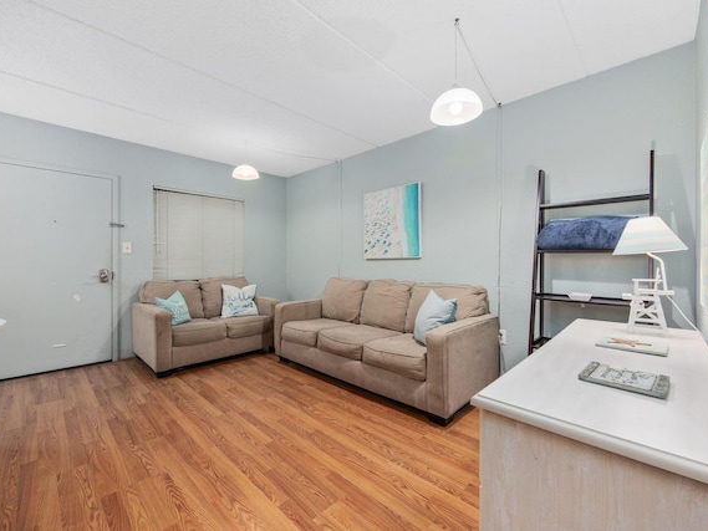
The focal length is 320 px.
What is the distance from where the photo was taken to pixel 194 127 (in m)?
3.13

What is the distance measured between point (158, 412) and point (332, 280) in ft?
7.09

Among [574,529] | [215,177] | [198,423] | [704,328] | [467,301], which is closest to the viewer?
[574,529]

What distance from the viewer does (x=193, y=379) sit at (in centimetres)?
293

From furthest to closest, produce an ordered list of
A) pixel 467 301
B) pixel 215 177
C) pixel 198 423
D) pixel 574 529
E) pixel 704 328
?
pixel 215 177, pixel 467 301, pixel 198 423, pixel 704 328, pixel 574 529

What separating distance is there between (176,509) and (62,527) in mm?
433

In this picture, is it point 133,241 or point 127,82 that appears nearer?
point 127,82

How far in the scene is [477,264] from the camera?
115 inches

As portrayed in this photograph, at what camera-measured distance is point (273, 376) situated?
304 centimetres

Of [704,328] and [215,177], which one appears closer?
[704,328]

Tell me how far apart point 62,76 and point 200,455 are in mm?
2789

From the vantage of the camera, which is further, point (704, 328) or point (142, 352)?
point (142, 352)

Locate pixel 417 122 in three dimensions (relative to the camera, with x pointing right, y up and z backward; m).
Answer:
(0.60, 1.38, -3.07)

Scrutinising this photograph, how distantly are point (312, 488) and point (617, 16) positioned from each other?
2.97 metres

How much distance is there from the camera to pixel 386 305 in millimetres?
3181

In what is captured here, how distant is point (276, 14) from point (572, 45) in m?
1.80

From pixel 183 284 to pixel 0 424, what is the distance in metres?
1.86

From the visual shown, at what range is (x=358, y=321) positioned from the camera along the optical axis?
341 cm

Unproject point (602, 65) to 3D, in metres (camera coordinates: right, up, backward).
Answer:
(1.69, 1.37, -2.22)

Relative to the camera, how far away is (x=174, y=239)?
385 cm

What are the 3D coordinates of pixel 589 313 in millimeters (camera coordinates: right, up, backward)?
(1675, -347, -2321)

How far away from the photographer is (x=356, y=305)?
11.4 feet

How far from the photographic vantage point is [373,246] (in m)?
3.74
